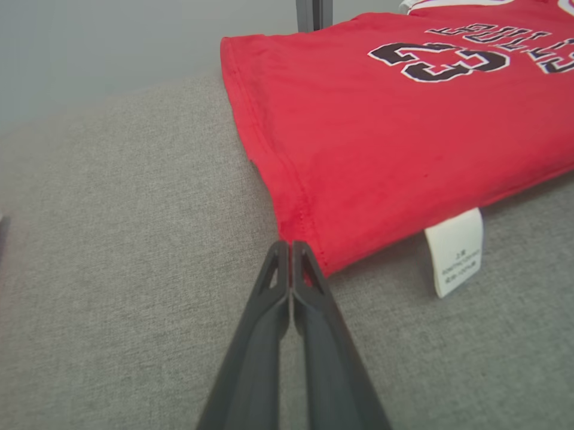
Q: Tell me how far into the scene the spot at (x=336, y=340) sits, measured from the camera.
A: about 6.4 cm
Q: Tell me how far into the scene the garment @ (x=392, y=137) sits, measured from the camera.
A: about 16.6 cm
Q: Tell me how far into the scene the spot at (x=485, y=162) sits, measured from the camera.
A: about 13.5 cm
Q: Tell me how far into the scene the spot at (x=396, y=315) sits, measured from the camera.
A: about 12.9 cm
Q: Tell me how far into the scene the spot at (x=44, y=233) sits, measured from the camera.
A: about 18.5 cm
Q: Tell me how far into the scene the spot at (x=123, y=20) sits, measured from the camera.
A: about 48.6 cm
